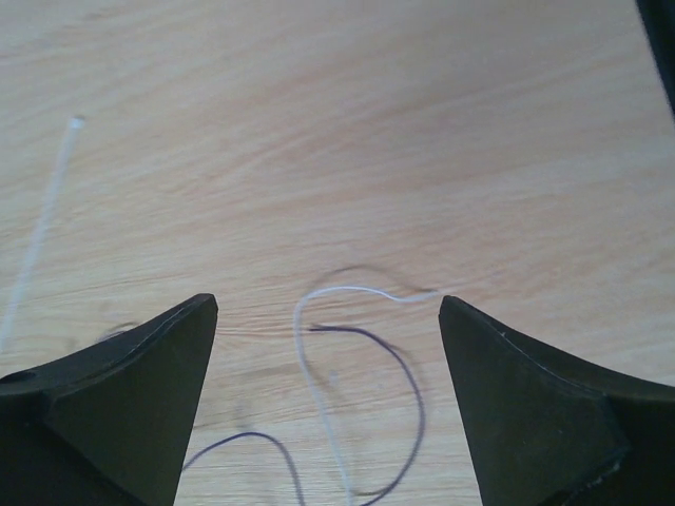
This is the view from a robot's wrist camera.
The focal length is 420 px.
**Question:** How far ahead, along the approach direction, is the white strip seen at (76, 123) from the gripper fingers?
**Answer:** 22.3 cm.

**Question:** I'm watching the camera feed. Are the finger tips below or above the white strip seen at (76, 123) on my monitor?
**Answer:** Below.

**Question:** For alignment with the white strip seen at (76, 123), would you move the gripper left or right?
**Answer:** Left.

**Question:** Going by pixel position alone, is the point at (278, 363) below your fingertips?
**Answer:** Yes.

